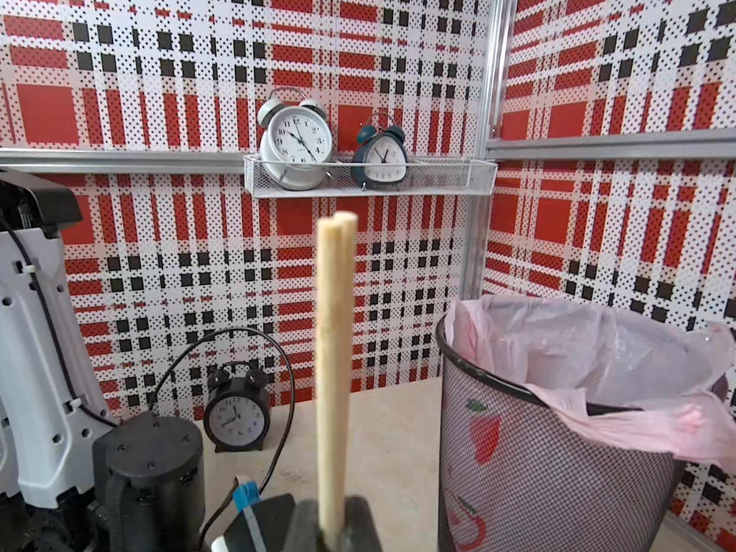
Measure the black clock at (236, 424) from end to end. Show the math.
True span ≈ 11.5 cm
Edges: (234, 377), (238, 451)
Apparent span = sqrt((238 - 234)^2 + (451 - 377)^2) = 74 px
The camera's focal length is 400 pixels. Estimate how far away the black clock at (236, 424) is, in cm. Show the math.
Distance = focal length * true span / apparent span = 400 * 11.5 / 74 = 62.2 cm
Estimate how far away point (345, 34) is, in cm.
68.6
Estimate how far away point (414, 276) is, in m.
0.879
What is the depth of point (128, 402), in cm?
73.2
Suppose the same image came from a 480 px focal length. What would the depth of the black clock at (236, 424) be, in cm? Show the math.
Distance = focal length * true span / apparent span = 480 * 11.5 / 74 = 74.6 cm
